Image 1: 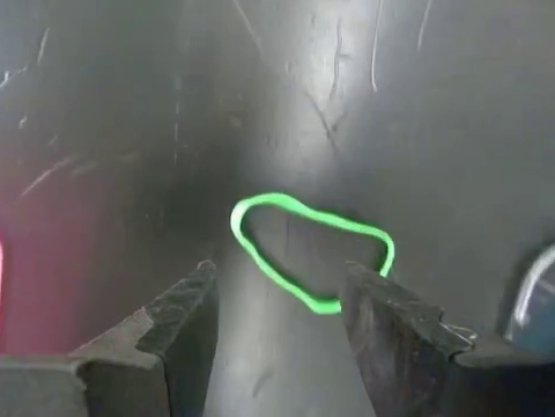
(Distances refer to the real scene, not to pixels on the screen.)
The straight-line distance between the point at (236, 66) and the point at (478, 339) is 12 centimetres.
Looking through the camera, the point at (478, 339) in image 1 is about 7 centimetres away.
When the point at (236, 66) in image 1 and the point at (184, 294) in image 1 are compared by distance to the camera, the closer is the point at (184, 294) in image 1.
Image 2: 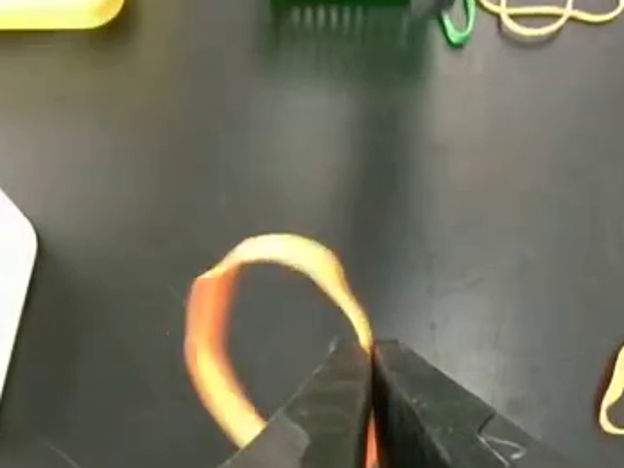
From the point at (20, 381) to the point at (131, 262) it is 7 centimetres.
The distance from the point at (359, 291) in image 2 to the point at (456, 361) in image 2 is 5 centimetres.
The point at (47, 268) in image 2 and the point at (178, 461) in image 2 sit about 11 centimetres from each other.
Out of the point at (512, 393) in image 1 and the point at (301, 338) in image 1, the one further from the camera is the point at (301, 338) in image 1.
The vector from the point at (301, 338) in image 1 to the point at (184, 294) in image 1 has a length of 10 centimetres.
